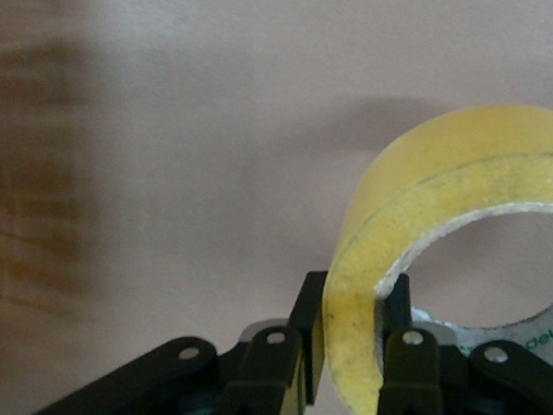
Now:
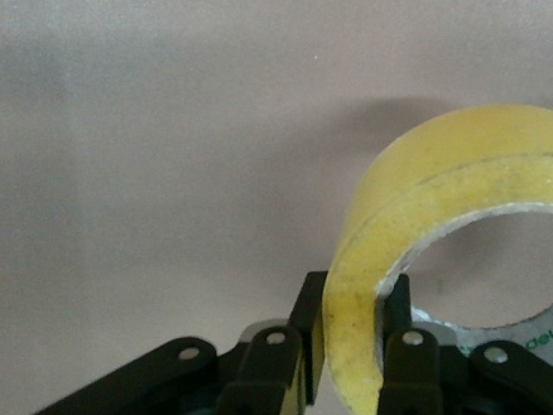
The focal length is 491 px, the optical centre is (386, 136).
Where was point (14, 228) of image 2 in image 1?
[195, 272]
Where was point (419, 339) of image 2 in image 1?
on the gripper
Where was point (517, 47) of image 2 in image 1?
out of view
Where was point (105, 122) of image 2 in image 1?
[290, 185]
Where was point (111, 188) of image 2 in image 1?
[287, 243]
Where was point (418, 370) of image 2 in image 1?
on the gripper
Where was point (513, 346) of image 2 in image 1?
on the gripper
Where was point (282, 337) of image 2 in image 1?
on the gripper
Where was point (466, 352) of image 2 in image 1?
on the gripper
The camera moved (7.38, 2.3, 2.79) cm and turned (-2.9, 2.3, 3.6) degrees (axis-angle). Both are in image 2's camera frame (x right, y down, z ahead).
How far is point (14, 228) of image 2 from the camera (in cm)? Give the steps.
In image 1: (195, 272)
Lens distortion: small
Corrected for the turn = (195, 272) rotated by (2.9, -2.3, -3.6) degrees = (183, 260)
Shift in x = 183 - 14 = 169 px
Pixels from centre = 183 - 386 = -203 px
Depth = (focal length · move right - pixels from centre · move ahead) / shift = (491 · 7.38 - (-203) · 2.79) / 169 = (3623.58 - (-566.37)) / 169 = 4189.95 / 169 = 24.8 cm
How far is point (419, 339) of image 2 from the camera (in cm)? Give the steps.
In image 1: it moves with the camera, so can't triangulate
Estimated depth ≈ 11.7 cm
